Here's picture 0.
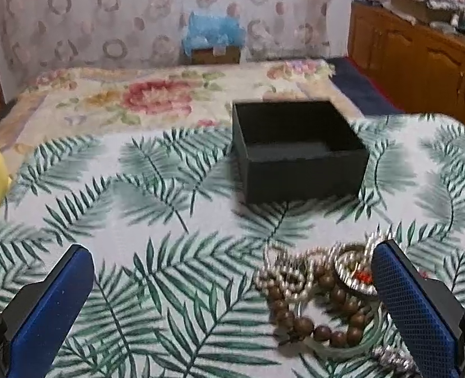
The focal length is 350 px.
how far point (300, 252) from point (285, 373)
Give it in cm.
11.8
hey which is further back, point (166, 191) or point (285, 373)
point (166, 191)
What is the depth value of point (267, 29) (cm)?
207.7
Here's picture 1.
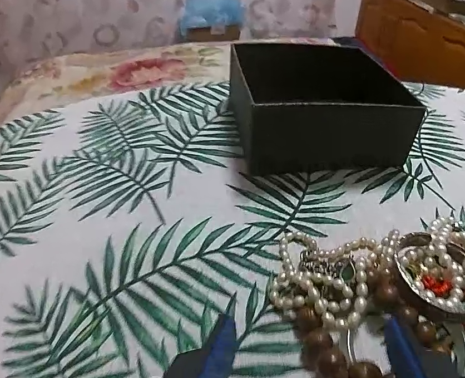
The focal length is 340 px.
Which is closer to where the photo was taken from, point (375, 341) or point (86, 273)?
point (375, 341)
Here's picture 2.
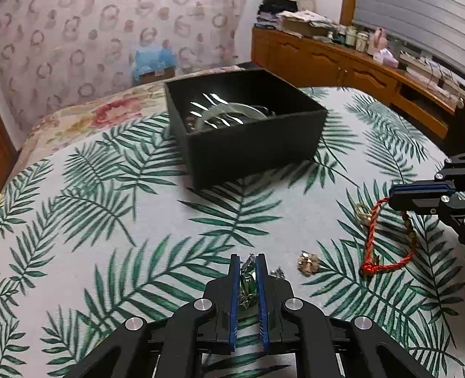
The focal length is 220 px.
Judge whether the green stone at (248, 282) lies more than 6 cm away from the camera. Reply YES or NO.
YES
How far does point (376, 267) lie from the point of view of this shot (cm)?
13.3
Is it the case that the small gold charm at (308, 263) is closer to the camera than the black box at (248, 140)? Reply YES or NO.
YES
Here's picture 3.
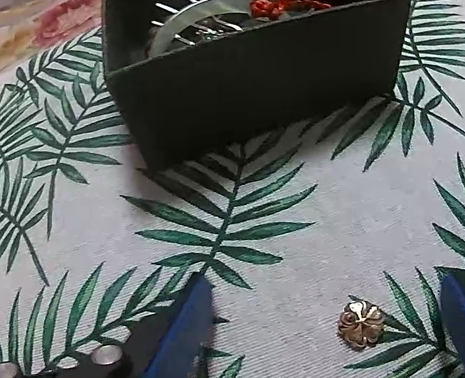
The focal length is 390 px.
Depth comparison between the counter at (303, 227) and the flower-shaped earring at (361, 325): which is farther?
counter
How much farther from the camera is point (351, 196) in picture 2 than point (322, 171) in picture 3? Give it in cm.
2.7
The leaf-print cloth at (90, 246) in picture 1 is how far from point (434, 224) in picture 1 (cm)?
21.9
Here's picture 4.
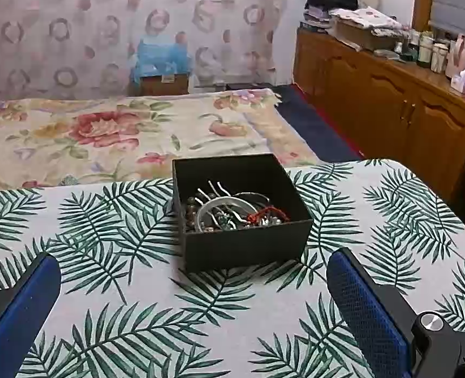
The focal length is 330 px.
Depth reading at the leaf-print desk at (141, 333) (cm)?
26.5
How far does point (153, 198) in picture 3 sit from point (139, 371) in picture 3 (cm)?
9.4
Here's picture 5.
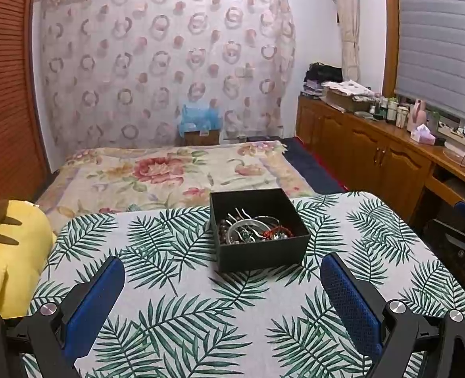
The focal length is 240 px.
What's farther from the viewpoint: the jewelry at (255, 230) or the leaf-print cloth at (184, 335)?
jewelry
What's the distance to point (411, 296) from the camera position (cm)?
27.5
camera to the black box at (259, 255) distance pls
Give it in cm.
32.0
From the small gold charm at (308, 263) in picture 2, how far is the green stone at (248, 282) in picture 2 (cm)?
4.6
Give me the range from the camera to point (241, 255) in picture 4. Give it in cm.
32.5
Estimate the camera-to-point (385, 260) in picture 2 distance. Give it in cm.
13.9
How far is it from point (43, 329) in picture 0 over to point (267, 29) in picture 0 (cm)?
228.6
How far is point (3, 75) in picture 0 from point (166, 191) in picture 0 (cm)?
223.9
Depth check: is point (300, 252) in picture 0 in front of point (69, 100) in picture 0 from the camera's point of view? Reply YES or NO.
YES
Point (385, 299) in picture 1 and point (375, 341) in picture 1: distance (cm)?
2.3
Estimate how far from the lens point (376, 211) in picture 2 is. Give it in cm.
17.0
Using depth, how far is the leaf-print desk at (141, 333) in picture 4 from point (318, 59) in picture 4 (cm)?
212.6
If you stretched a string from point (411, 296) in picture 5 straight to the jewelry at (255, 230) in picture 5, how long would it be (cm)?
28.1
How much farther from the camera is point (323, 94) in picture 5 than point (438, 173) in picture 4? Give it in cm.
63.5
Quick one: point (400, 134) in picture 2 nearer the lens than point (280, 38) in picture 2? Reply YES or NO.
YES
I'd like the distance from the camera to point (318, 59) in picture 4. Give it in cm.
203.8
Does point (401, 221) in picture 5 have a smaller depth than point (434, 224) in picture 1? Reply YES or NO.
NO
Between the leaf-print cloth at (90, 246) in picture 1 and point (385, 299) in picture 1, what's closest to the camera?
point (385, 299) in picture 1
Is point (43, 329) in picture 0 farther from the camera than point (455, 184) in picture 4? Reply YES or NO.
NO
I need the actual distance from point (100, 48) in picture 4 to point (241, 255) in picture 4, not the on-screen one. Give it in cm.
196.7
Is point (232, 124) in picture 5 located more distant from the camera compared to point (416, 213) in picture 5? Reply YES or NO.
YES
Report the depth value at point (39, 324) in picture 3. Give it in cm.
13.9
